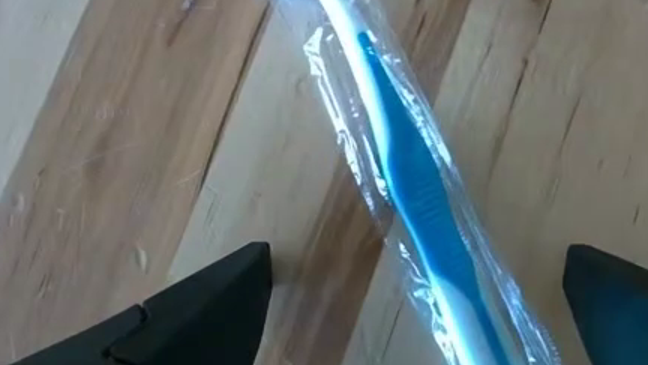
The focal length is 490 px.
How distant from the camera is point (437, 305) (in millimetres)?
86

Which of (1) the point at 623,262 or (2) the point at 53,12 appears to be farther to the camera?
(2) the point at 53,12

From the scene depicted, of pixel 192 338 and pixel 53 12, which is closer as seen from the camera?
pixel 192 338

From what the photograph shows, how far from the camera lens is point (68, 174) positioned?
0.100m

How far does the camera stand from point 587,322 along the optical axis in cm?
8.4

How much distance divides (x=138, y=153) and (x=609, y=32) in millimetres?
93

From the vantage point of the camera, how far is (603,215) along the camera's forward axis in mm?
82

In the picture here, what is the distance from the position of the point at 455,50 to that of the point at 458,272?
0.137 feet

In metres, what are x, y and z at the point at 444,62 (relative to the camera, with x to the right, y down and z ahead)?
(0.023, -0.023, 0.091)

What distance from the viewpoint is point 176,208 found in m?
0.096

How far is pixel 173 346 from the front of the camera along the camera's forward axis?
0.069 meters

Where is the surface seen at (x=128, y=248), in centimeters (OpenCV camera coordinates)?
(-3.7, 1.3, 9.6)

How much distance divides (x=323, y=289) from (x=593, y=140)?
56 millimetres

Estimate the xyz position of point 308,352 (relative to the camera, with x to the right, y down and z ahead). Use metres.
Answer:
(-0.003, 0.031, 0.088)

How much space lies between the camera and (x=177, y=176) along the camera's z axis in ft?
0.318

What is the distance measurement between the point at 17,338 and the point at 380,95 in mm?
83

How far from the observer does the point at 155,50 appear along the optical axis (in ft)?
0.331

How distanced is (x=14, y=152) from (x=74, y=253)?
0.024 meters

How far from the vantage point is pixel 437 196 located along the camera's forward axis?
85mm

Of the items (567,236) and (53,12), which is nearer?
(567,236)

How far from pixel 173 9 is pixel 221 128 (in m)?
0.027
